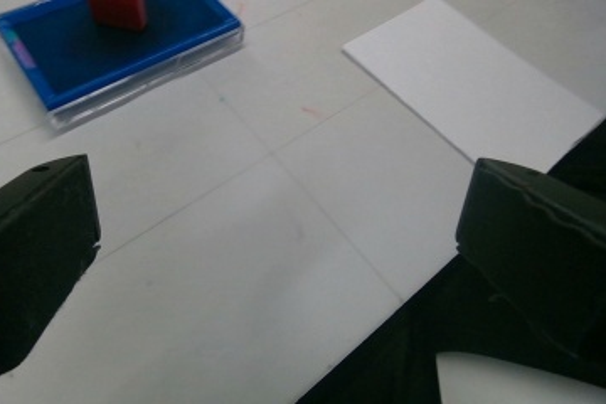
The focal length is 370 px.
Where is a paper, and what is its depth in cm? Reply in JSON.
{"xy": [477, 83], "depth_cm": 25.4}
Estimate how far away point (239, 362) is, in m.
0.165
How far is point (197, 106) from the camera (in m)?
0.227
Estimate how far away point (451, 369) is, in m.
0.165
